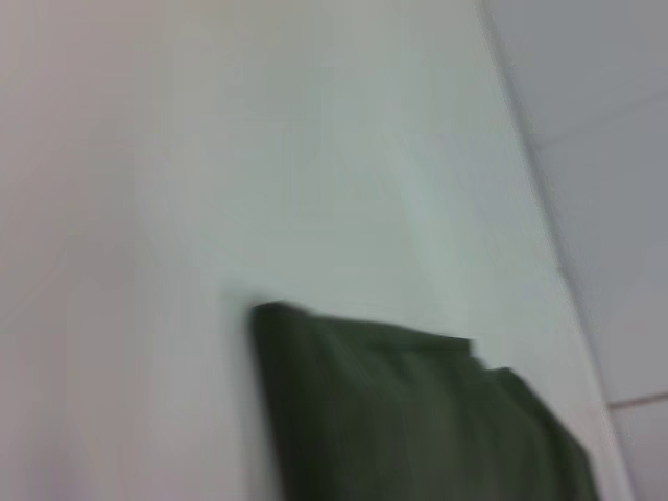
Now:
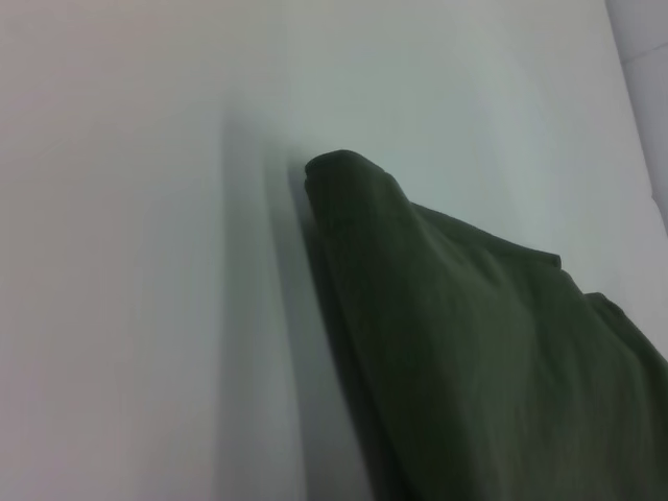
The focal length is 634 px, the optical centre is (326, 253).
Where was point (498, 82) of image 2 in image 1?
[417, 193]
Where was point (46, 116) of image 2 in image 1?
[79, 284]
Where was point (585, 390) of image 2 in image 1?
[490, 459]
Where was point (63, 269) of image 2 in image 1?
[93, 399]
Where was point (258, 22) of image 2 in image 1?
[225, 181]
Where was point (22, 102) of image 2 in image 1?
[64, 277]
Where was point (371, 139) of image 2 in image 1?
[313, 260]
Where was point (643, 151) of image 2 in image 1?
[551, 231]
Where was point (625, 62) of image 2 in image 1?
[533, 152]
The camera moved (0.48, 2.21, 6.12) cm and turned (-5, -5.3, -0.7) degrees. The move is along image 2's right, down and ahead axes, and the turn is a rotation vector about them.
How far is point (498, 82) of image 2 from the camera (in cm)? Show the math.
In image 1: (417, 193)
Lens distortion: small
With the camera's turn undone = (417, 193) rotated by (5, 5.3, 0.7) degrees = (480, 136)
Parallax in y = 136 - 82 = 54 px
Pixels from centre = 136 - 253 = -117 px
Depth = (focal length * move down - pixels from centre * move ahead) / parallax = (634 * 2.21 - (-117) * 6.12) / 54 = (1401.14 - (-716.04)) / 54 = 2117.18 / 54 = 39.2 cm
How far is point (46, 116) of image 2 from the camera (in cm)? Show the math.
In image 1: (79, 284)
Lens distortion: small
With the camera's turn undone = (79, 284) rotated by (5, 5.3, 0.7) degrees = (144, 226)
Parallax in y = 226 - 116 = 110 px
Pixels from centre = 226 - 253 = -27 px
Depth = (focal length * move down - pixels from centre * move ahead) / parallax = (634 * 2.21 - (-27) * 6.12) / 110 = (1401.14 - (-165.24)) / 110 = 1566.38 / 110 = 14.2 cm
